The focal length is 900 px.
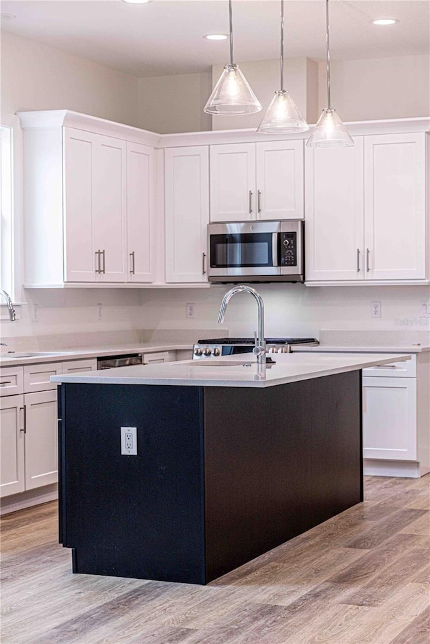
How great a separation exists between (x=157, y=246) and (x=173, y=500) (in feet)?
10.8

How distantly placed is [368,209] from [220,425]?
2899mm

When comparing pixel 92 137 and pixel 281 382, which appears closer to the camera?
pixel 281 382

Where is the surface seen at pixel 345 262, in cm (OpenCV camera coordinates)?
(90, -41, 621)

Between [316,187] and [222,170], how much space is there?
2.31ft

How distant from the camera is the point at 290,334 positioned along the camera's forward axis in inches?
263

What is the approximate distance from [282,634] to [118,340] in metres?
4.07

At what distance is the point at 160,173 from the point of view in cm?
668

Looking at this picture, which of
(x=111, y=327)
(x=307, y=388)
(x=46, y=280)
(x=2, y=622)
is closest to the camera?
(x=2, y=622)

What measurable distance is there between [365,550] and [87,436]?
4.54 feet

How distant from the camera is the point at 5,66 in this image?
564 centimetres

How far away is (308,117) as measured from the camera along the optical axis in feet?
21.2

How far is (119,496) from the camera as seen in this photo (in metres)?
3.76

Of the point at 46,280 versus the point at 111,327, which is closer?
the point at 46,280

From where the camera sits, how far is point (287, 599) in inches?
135

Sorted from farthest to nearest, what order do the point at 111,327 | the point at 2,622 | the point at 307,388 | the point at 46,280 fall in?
1. the point at 111,327
2. the point at 46,280
3. the point at 307,388
4. the point at 2,622

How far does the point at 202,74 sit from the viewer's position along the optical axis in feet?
22.8

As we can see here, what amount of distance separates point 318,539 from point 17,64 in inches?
138

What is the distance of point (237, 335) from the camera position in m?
6.88

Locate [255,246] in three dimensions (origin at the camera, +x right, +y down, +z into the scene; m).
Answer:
(0.29, -0.53, 6.38)

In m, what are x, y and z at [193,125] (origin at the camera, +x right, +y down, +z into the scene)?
(-0.17, -1.52, 6.98)

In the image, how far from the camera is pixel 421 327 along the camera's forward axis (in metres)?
6.35

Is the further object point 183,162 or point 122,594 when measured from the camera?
point 183,162
